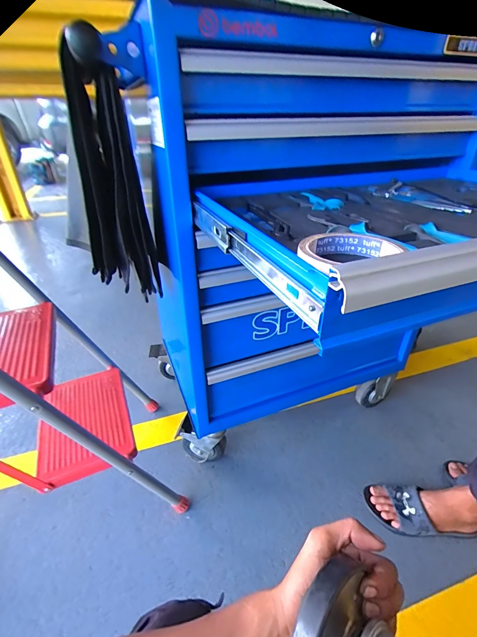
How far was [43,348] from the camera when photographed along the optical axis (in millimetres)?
576

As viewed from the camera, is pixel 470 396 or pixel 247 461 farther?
pixel 470 396

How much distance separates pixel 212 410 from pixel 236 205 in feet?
1.540

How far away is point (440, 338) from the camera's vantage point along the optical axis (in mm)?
1300

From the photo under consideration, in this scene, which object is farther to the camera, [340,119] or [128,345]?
[128,345]

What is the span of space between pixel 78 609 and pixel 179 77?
0.933 metres

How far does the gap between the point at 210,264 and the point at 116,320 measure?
1031mm

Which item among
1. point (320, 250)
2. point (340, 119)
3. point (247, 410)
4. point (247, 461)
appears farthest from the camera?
point (247, 461)

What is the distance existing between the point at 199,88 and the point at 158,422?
88.0cm

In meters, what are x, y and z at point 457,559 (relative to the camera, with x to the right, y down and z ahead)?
(0.488, 0.536, 0.704)

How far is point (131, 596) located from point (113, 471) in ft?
0.927

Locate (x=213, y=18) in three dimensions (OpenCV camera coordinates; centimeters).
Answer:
(-3.1, -36.7, 38.7)

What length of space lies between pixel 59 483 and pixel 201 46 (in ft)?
2.451

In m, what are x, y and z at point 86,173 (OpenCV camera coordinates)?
(-0.238, -0.228, 0.497)

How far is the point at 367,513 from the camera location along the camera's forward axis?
77.2 centimetres

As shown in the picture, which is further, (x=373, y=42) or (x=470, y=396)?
(x=470, y=396)

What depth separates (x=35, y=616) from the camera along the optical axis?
0.599m

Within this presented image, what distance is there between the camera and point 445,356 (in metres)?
1.253

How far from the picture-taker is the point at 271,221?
0.427 meters

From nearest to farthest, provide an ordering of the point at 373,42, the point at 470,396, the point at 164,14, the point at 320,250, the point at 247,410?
the point at 320,250
the point at 164,14
the point at 373,42
the point at 247,410
the point at 470,396

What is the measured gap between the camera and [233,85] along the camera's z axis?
0.478 m

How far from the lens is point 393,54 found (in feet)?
1.612

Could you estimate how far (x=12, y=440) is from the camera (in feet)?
2.976
